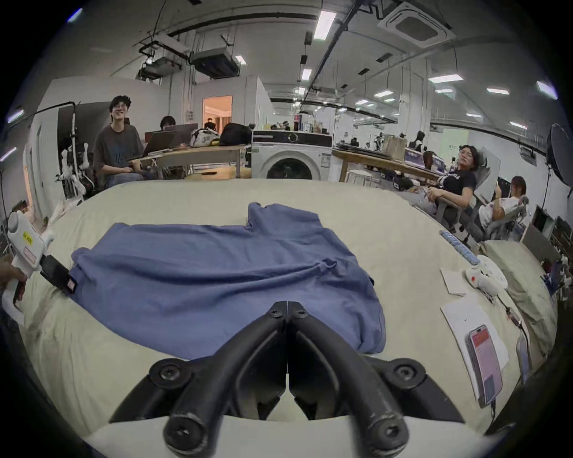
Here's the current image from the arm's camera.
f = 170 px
Question: Point (146, 240) vs point (230, 184), which is nearer the lens?
Answer: point (146, 240)

Question: Could you estimate how far point (394, 272) is from the camera, in mm? Just the number.
Answer: 300

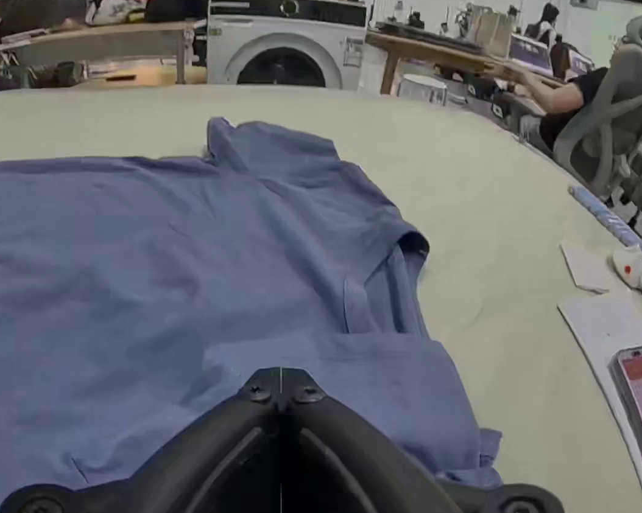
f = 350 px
Question: Point (118, 141) vs point (215, 170), which is nearer the lens?
Answer: point (215, 170)

Question: Could you estimate how far point (479, 261) is from the camera, in mm? Just the number.
Answer: 355

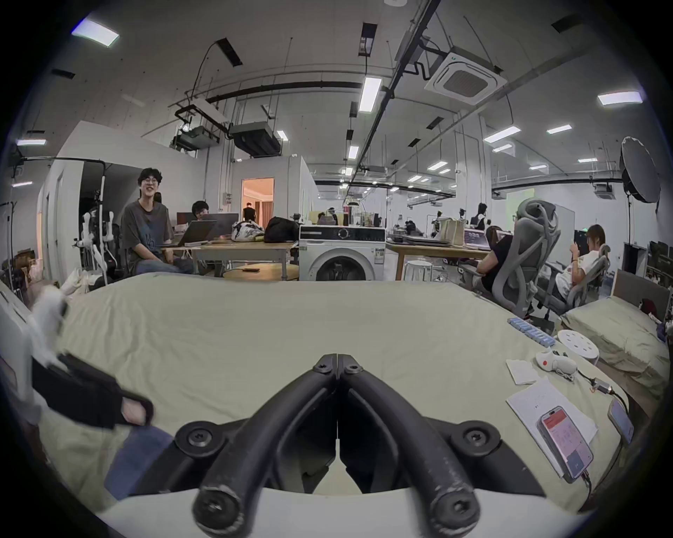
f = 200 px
Question: Point (221, 153) vs point (400, 115), which is nearer the lens?
Answer: point (221, 153)

Question: Could you estimate how far point (229, 200) is from the camera, in mm? Just the number.
Answer: 5538

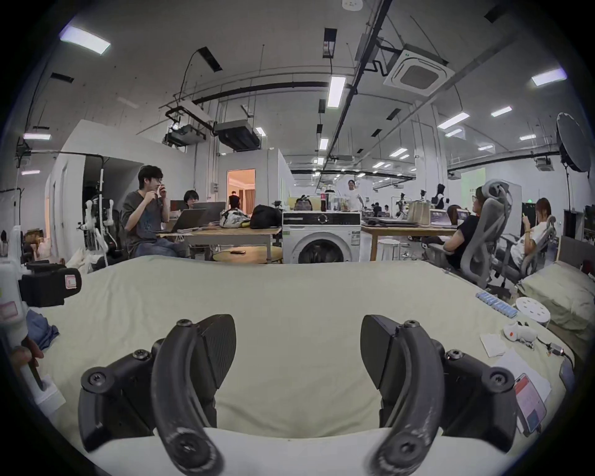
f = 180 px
Question: Point (300, 349) vs point (170, 293), which is nearer the lens?
Answer: point (300, 349)

Question: Could you estimate how far point (182, 113) is from the camera, in mm? Just the number.
Answer: 3632

